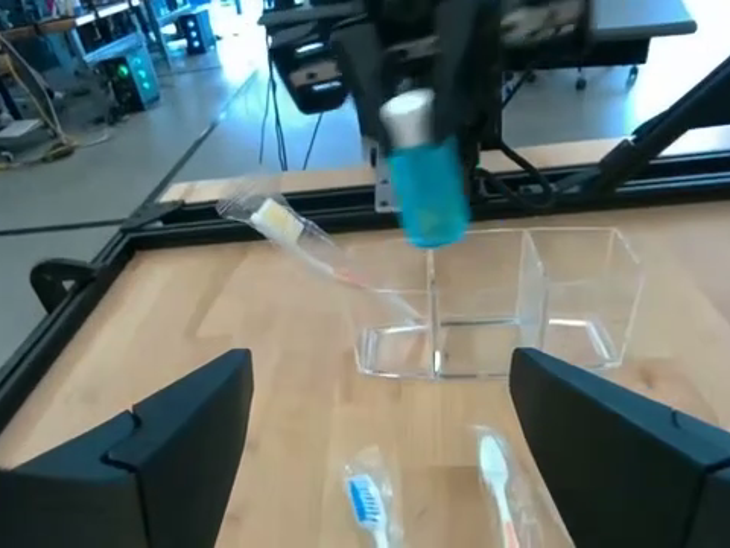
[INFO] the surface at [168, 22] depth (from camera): 200.5 in
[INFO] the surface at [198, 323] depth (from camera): 16.9 in
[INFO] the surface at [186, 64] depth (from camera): 207.1 in
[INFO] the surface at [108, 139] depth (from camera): 148.7 in
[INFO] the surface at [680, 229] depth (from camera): 18.2 in
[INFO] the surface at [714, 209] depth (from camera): 19.0 in
